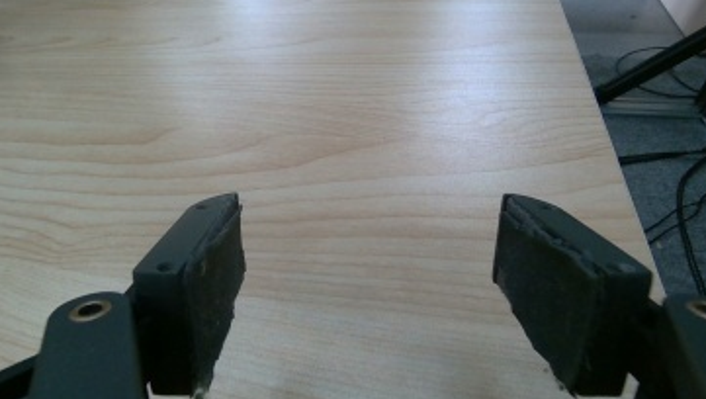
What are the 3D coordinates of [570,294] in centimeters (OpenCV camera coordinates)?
(3.7, 1.6, 7.4)

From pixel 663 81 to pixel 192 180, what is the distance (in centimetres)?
155.8

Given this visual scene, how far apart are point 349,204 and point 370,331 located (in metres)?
0.053

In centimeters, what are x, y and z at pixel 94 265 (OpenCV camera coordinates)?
(-9.6, 2.4, 15.3)

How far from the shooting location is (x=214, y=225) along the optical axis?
0.081 meters

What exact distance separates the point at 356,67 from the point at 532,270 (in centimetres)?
18.0

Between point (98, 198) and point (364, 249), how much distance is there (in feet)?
0.386

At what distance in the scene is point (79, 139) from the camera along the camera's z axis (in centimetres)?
20.8

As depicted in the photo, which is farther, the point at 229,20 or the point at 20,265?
the point at 229,20

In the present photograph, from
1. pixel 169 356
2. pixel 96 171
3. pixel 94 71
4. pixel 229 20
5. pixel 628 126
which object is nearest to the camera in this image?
pixel 169 356

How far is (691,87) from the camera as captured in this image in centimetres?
127.4

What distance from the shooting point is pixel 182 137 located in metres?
0.204

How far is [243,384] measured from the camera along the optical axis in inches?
4.75

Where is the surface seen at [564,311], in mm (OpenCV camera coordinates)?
(37, 20, 76)

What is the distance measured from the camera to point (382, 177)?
0.176m

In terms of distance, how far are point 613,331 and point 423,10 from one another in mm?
259

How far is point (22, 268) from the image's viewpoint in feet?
0.504

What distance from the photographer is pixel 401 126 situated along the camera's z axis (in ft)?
0.650

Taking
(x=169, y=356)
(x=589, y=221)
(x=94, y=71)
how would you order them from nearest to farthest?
(x=169, y=356)
(x=589, y=221)
(x=94, y=71)

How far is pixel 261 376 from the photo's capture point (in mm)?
122

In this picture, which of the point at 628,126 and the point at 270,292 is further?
the point at 628,126

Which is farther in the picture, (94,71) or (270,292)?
(94,71)

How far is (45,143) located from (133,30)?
0.425 ft
